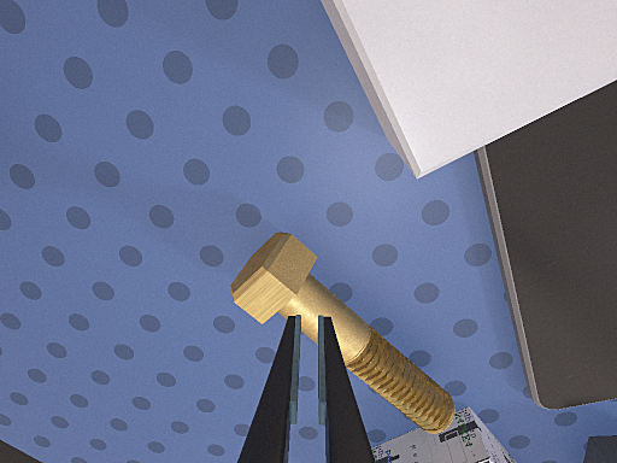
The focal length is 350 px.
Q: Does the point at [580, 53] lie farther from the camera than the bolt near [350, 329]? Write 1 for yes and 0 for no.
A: 0
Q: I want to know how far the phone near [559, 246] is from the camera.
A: 5.0 inches.
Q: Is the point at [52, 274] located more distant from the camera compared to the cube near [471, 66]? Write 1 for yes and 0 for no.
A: 1
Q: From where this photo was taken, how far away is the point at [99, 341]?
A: 6.9 inches.
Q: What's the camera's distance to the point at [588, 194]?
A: 4.7 inches.
